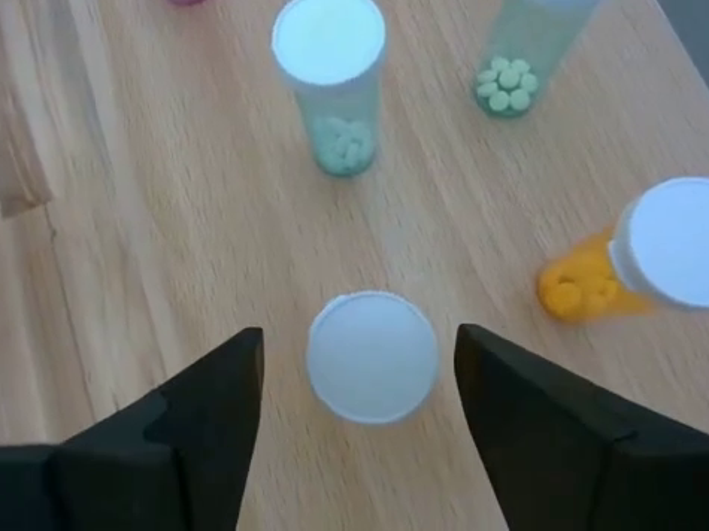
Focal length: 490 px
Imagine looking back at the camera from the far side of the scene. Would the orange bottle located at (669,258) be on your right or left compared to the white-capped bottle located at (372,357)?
left

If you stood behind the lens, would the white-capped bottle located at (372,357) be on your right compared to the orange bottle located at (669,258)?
no

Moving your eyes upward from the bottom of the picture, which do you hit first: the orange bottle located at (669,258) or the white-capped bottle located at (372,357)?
the white-capped bottle

